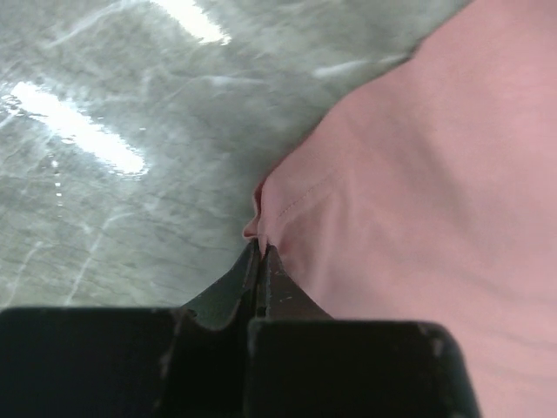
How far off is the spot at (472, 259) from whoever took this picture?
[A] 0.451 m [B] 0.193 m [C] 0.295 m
B
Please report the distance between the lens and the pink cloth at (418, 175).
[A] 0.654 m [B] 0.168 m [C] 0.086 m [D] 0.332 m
B
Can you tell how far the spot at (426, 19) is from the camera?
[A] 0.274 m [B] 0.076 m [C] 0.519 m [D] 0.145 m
D
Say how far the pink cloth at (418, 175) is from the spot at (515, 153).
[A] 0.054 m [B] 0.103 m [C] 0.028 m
A
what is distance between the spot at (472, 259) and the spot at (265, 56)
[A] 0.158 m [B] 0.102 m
A
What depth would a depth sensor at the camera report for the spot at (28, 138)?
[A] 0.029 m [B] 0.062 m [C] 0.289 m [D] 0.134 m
D
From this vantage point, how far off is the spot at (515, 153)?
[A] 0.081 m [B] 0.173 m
B
